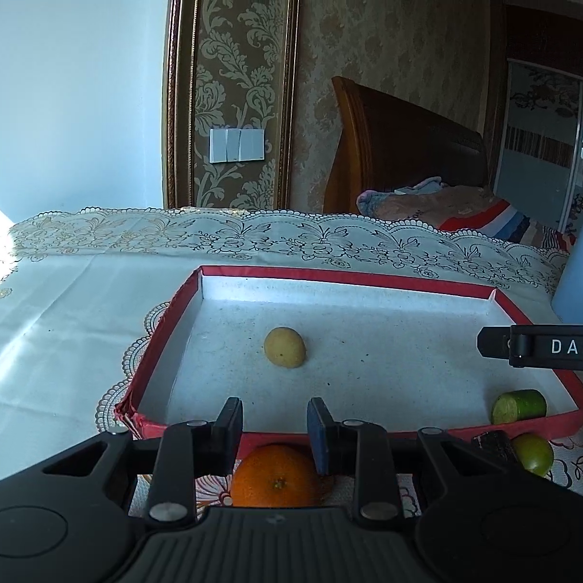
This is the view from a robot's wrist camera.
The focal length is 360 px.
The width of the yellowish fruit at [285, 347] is 0.031 m.
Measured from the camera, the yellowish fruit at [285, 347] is 0.256 m away.
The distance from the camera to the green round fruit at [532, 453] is 0.167 m.
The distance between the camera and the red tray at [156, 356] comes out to 0.230 m.
